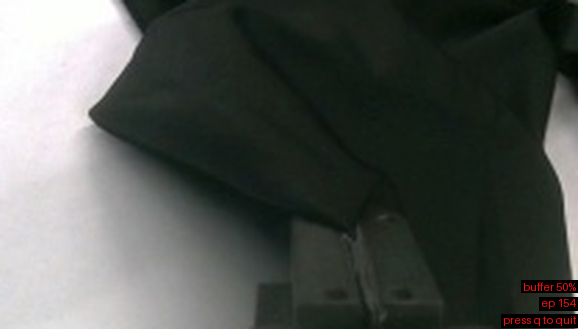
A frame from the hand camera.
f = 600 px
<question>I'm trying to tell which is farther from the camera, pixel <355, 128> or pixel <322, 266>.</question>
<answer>pixel <355, 128></answer>
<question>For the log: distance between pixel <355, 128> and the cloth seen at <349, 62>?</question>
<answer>I'd say 1.6 centimetres.</answer>
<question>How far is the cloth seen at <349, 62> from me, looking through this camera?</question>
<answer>I'd estimate 14.9 centimetres.</answer>
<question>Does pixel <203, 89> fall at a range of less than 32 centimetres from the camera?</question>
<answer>Yes</answer>
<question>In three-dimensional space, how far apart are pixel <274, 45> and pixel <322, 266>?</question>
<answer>The distance is about 7.2 centimetres.</answer>
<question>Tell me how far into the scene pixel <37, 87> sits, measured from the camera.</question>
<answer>The camera is 15.6 centimetres from pixel <37, 87>.</answer>
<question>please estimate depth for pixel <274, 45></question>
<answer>I'd estimate 14.6 centimetres.</answer>
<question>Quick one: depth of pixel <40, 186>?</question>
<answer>Estimated at 14.5 centimetres.</answer>
